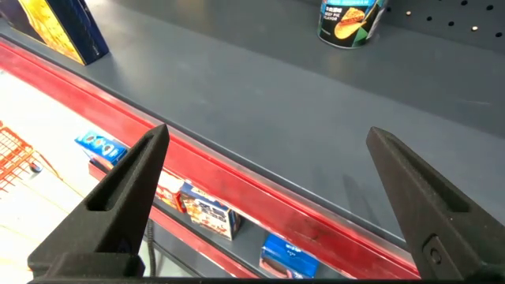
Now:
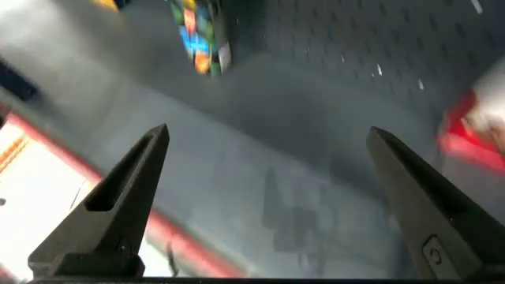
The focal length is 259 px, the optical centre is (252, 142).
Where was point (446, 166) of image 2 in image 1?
out of view
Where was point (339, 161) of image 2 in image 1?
out of view
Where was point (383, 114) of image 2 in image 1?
out of view
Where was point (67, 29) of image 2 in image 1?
out of view
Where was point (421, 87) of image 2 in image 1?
out of view
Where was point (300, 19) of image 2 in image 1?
out of view
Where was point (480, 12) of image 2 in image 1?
out of view
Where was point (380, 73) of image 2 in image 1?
out of view
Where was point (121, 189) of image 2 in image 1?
on the gripper
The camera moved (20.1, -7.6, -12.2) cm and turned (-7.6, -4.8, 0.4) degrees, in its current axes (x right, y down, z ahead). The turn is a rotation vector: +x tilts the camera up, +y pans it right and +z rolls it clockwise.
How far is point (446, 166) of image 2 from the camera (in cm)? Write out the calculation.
Match in image 1: out of view, so can't triangulate
Estimated depth ≈ 32.0 cm
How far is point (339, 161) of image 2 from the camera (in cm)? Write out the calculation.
Match in image 1: out of view, so can't triangulate
Estimated depth ≈ 33.4 cm
